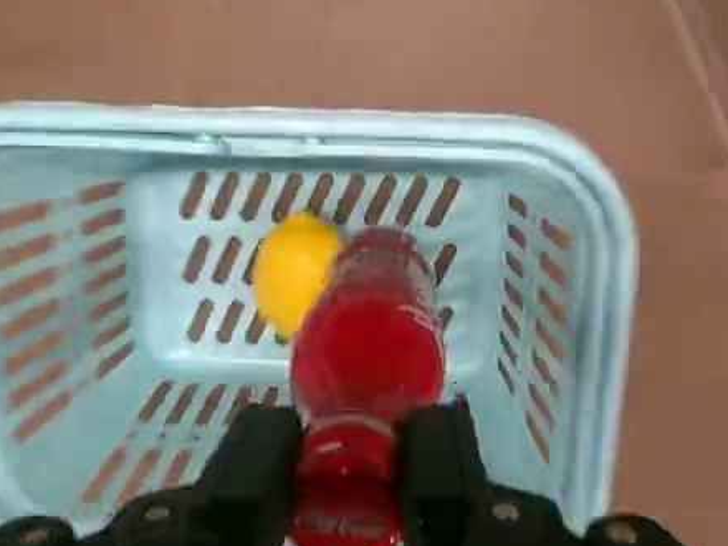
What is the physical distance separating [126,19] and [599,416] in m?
0.38

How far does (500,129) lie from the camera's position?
10.00 inches

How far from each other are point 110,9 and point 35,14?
5.2 centimetres

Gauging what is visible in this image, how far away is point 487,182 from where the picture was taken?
0.43m

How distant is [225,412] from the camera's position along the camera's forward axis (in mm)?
438

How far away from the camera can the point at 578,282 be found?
28.7 cm

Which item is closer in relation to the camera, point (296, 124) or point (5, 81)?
point (296, 124)

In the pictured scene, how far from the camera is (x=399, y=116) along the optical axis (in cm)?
25.8

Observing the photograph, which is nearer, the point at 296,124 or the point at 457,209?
the point at 296,124

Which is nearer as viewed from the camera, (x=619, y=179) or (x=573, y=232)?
(x=573, y=232)

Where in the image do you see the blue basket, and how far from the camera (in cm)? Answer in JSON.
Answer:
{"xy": [240, 128], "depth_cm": 26.2}

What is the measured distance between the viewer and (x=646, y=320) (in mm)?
458

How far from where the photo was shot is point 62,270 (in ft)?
1.24

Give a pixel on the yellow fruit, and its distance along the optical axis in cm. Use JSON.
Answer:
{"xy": [295, 270], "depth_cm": 40.4}

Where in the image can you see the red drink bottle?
(368, 344)

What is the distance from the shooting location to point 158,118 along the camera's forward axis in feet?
0.86

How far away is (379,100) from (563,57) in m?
0.12

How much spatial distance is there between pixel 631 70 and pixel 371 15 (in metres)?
0.18

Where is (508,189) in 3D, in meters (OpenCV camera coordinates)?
(0.096, -0.055, 0.417)

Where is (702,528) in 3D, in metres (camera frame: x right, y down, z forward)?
(0.269, 0.203, 0.506)
